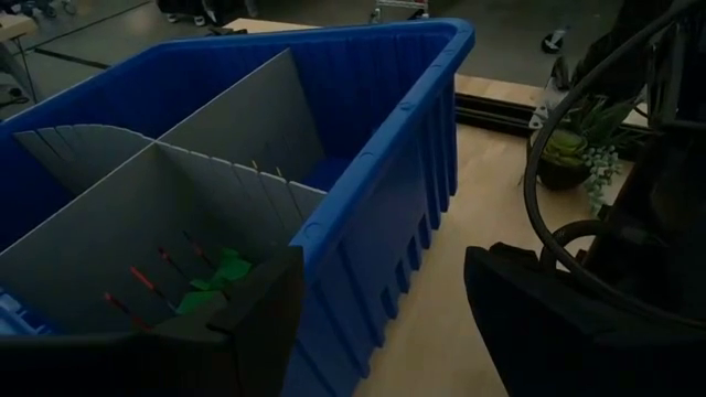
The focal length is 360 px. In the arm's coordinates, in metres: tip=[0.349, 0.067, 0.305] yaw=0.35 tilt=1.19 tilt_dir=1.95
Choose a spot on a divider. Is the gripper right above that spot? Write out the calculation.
Divider: at (231, 121)
Going straight down, the gripper lands: below the image
Gap right in the image ≈ -0.165 m
Gap up in the image ≈ 0.308 m
Image right, in the arm's axes = (cos(yaw), sin(yaw)) = (cos(0.35), sin(0.35)) = (0.939, 0.343)
Image up, in the arm's axes = (-sin(yaw), cos(yaw)) = (-0.343, 0.939)
Move = gap right × image right + gap up × image up = -0.165 × (0.939, 0.343) + 0.308 × (-0.343, 0.939) = (-0.261, 0.233) m
Goal = tip + move = (0.349, 0.067) + (-0.261, 0.233) = (0.088, 0.300) m
Distance to move = √((-0.261)² + 0.233²) = 0.350 m
Lined up (within 0.02 m)? 0.350 ≥ 0.02, so no
